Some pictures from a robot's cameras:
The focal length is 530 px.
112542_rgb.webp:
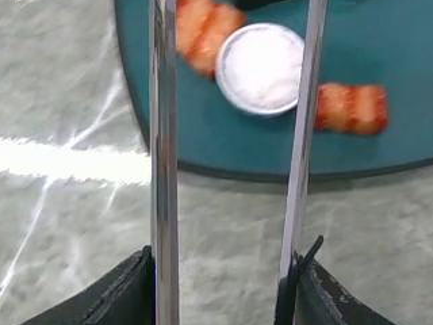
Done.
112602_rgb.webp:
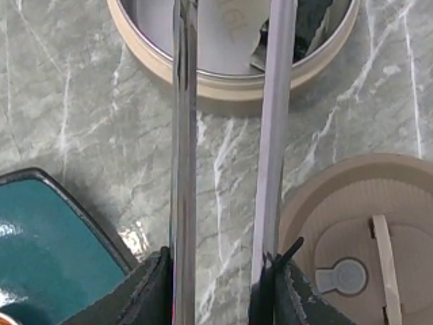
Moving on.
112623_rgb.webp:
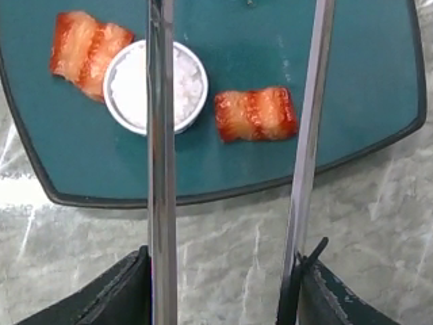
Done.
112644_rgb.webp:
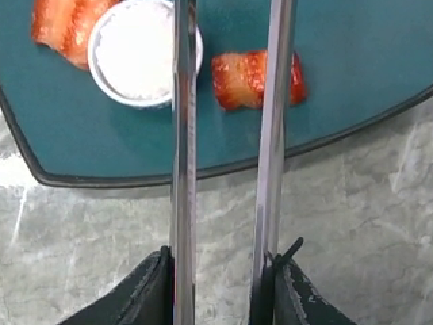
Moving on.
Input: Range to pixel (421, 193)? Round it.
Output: 22 centimetres
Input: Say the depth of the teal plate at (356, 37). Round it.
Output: 21 centimetres
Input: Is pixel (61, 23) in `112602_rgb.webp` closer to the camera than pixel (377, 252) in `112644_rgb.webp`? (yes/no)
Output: No
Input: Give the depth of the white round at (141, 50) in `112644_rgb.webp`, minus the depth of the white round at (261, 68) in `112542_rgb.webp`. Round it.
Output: -4 centimetres
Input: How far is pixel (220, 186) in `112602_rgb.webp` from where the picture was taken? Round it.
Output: 27 centimetres
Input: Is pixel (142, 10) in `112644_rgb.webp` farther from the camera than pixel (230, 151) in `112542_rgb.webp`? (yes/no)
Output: No
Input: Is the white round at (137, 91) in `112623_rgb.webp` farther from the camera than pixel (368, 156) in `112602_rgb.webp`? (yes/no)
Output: No
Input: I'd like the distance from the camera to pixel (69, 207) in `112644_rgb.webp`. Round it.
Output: 23 centimetres
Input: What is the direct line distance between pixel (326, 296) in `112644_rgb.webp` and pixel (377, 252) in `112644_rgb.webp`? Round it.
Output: 3 centimetres
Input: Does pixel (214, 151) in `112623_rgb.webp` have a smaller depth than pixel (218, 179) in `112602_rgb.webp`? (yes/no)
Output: Yes
